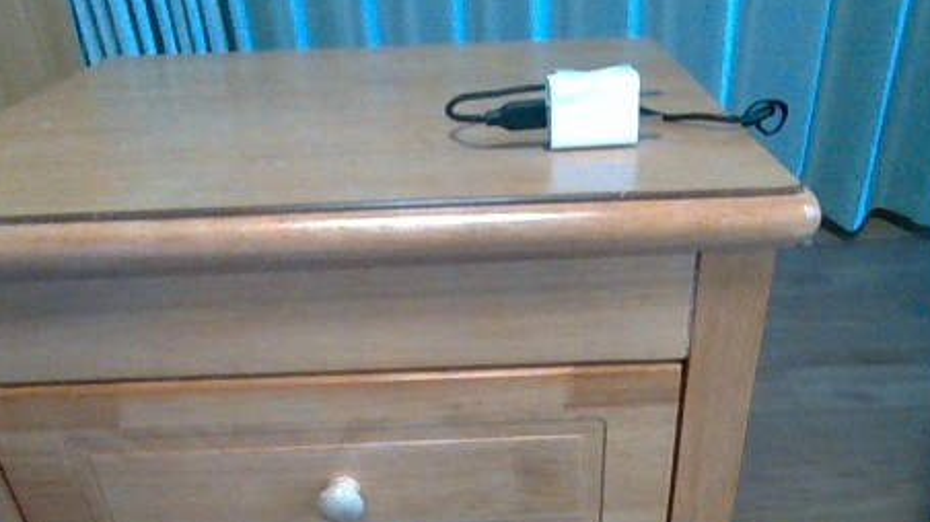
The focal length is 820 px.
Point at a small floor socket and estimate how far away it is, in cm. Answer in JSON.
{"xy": [589, 103], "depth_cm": 42.0}
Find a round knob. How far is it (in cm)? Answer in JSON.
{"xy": [338, 500], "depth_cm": 44.8}
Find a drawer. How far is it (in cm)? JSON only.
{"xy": [521, 469], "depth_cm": 45.4}
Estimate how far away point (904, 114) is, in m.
1.43
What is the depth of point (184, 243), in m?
0.37
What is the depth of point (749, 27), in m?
1.38
